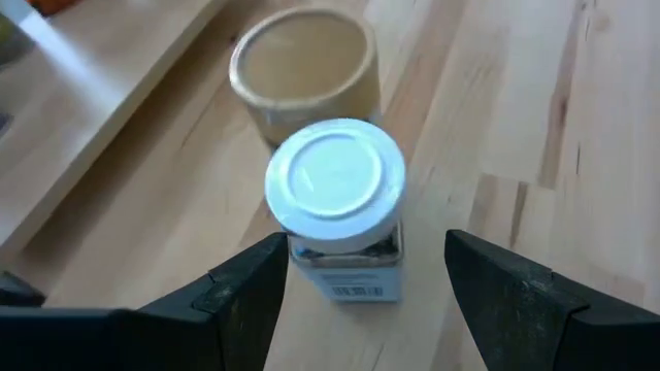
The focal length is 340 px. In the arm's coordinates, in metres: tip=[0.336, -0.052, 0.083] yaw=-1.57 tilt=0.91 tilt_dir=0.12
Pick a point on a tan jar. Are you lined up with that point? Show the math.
Tan jar: at (300, 67)
Where the gripper would land if lowered vertically: (363, 247)
Offset right in the image ≈ -0.022 m
Offset up in the image ≈ 0.077 m
Image right, in the arm's axes = (cos(yaw), sin(yaw)) = (cos(-1.57), sin(-1.57)) = (0.001, -1.000)
Image up, in the arm's axes = (-sin(yaw), cos(yaw)) = (1.000, 0.001)
Move = offset right × image right + offset up × image up = -0.022 × (0.001, -1.000) + 0.077 × (1.000, 0.001) = (0.077, 0.022) m
New position = tip + move = (0.336, -0.052) + (0.077, 0.022) = (0.413, -0.030) m
Length of the move = √(0.077² + 0.022²) = 0.080 m
Lined up (within 0.02 m)? 0.080 ≥ 0.02, so no
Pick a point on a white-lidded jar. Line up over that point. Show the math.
White-lidded jar: at (335, 186)
Where the gripper would land if lowered vertically: (363, 247)
Offset right in the image ≈ -0.007 m
Offset up in the image ≈ 0.015 m
Image right, in the arm's axes = (cos(yaw), sin(yaw)) = (cos(-1.57), sin(-1.57)) = (0.001, -1.000)
Image up, in the arm's axes = (-sin(yaw), cos(yaw)) = (1.000, 0.001)
Move = offset right × image right + offset up × image up = -0.007 × (0.001, -1.000) + 0.015 × (1.000, 0.001) = (0.015, 0.007) m
New position = tip + move = (0.336, -0.052) + (0.015, 0.007) = (0.351, -0.045) m
Length of the move = √(0.015² + 0.007²) = 0.017 m
Lined up before moving (within 0.02 m)? 0.017 < 0.02, so yes
